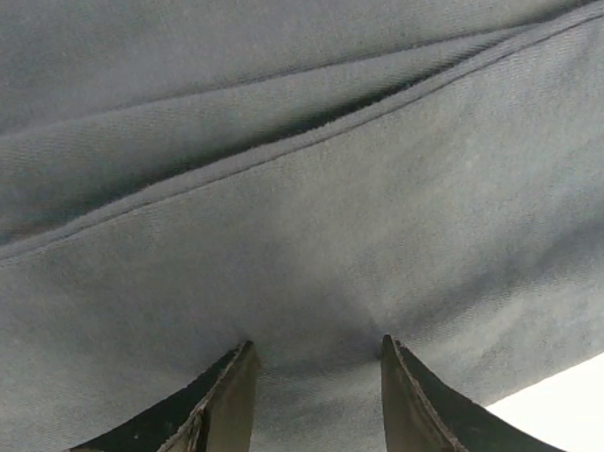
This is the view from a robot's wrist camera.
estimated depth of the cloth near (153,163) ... 12.9 centimetres
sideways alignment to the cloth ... left by 3.9 centimetres
